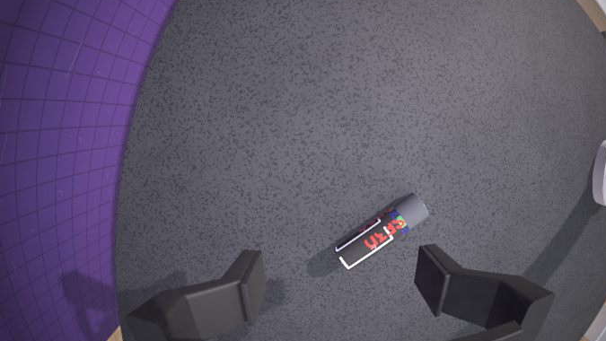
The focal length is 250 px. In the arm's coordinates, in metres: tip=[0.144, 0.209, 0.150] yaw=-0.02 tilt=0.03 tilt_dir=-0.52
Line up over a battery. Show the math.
Battery: at (382, 231)
Where the gripper would land: (331, 221)
Error right in the picture ≈ 0.033 m
Error up in the picture ≈ -0.001 m
Picture right, in the arm's axes = (cos(yaw), sin(yaw)) = (cos(-0.02), sin(-0.02)) = (1.000, -0.020)
Picture up, in the arm's axes = (-sin(yaw), cos(yaw)) = (0.020, 1.000)
Move = error right × picture right + error up × picture up = 0.033 × (1.000, -0.020) + (-0.001) × (0.020, 1.000) = (0.033, -0.002) m
New position = tip + move = (0.144, 0.209) + (0.033, -0.002) = (0.177, 0.207) m
Distance to move = √(0.033² + (-0.002)²) = 0.033 m
Lined up to begin with (within 0.02 m)? 0.033 ≥ 0.02, so no
